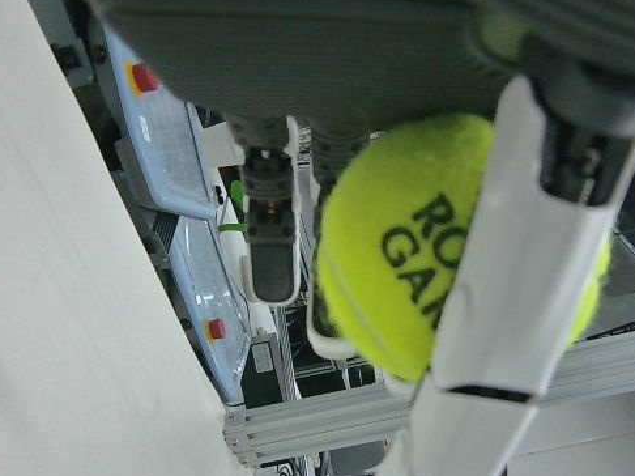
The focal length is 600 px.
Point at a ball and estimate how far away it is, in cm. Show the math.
Location: (434, 258)
Endpoints: (358, 352), (424, 119)
Size in pixels = sqrt((424 - 358)^2 + (352 - 119)^2) = 242 px
Physical size: about 4.1 cm
Depth = focal length * physical size / size in pixels = 600 * 4.1 / 242 = 10.2 cm
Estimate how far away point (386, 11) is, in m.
0.073
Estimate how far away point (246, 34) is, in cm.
7.7
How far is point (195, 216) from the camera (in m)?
0.733
